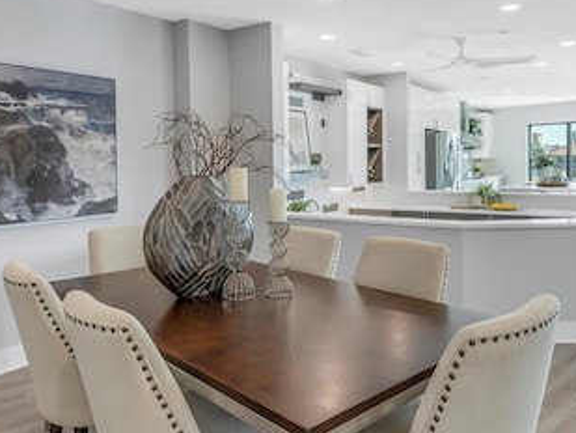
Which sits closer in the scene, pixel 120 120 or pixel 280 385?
pixel 280 385

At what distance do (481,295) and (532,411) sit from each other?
246 centimetres

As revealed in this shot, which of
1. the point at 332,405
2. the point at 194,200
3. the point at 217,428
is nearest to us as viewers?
the point at 332,405

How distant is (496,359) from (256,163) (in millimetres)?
3672

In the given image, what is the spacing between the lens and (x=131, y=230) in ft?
11.0

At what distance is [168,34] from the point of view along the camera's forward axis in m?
4.46

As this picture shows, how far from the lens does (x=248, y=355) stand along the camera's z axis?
5.42 feet

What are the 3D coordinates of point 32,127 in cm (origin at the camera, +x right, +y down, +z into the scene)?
(-163, -58, 359)

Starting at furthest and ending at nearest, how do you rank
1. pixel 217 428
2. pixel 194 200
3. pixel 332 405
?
1. pixel 194 200
2. pixel 217 428
3. pixel 332 405

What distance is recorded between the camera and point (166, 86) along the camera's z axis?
4.45 m

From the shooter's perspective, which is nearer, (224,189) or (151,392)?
(151,392)

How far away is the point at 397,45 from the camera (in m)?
5.20

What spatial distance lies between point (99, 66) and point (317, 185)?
2846 millimetres

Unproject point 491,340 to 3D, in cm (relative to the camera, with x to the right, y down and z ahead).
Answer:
(45, 27, 118)

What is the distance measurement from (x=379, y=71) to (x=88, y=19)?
3872mm

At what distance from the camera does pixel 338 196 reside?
655 cm

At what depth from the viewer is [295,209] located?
482 cm

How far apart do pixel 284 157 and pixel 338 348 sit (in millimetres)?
3280

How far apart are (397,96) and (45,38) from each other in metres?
4.54

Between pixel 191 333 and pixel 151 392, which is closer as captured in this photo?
pixel 151 392

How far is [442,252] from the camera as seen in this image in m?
2.28

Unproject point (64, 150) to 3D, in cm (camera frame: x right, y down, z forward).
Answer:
(-150, -46, 377)

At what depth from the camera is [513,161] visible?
11.0 meters
